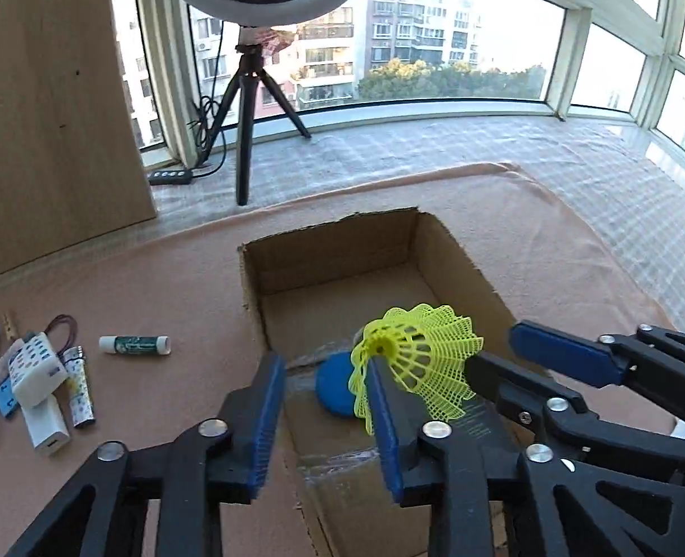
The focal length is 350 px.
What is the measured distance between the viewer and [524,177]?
47.1 cm

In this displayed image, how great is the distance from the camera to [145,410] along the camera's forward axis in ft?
0.75

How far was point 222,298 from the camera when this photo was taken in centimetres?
30.7

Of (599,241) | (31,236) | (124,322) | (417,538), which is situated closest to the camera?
(417,538)

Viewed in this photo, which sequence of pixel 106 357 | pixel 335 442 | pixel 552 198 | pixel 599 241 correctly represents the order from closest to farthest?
pixel 335 442
pixel 106 357
pixel 599 241
pixel 552 198

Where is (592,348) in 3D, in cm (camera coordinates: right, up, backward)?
(9.7, -2.7, -10.6)

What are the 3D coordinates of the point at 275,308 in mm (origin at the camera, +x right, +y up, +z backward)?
(-58, -27, -296)

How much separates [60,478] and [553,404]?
12.97 inches

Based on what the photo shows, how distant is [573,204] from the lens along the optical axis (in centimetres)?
44.8

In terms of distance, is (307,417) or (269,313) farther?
(269,313)

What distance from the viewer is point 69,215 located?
12.93 inches

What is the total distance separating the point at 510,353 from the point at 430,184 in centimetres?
28.2

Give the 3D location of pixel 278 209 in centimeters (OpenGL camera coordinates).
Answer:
(-7.5, 8.1, -39.4)

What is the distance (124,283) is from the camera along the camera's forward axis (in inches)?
12.31

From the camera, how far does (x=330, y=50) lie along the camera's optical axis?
49.2cm

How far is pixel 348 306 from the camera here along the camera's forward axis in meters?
0.30

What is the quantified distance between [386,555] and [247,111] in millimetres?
451

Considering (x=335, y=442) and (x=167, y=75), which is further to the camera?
(x=167, y=75)

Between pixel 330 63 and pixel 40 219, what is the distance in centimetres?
50.8

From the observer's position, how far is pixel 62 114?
260mm

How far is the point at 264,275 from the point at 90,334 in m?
0.19

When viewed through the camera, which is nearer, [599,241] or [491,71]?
[599,241]

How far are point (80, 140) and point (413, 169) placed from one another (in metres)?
0.44
